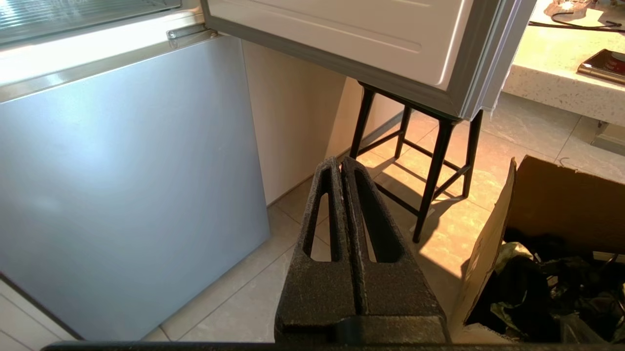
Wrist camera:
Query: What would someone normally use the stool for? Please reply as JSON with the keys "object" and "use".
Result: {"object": "stool", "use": "sitting on"}
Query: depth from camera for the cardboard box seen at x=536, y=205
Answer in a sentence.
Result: Measured from the camera, the cardboard box seen at x=536, y=205 is 39.4 inches away.
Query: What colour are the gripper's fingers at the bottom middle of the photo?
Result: The gripper's fingers are black.
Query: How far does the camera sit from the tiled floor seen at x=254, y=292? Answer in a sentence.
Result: The estimated depth of the tiled floor seen at x=254, y=292 from the camera is 41.8 inches.
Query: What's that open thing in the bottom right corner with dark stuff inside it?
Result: A cardboard box
